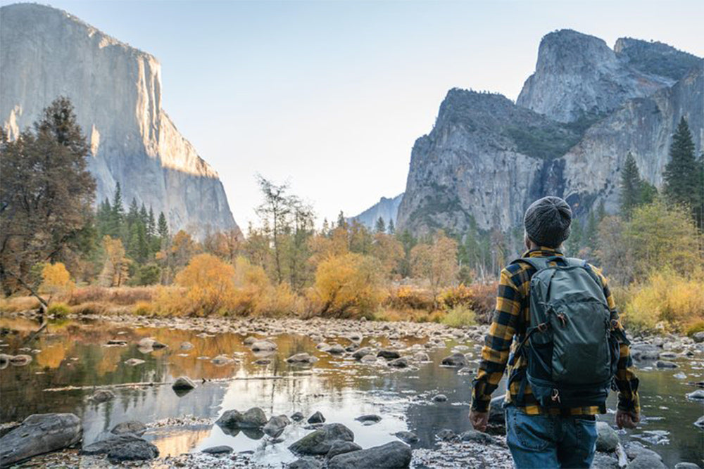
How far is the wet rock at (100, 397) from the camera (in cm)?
791.0
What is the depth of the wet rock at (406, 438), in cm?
593.4
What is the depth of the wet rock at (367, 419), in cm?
682.8
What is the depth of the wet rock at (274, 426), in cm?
628.1
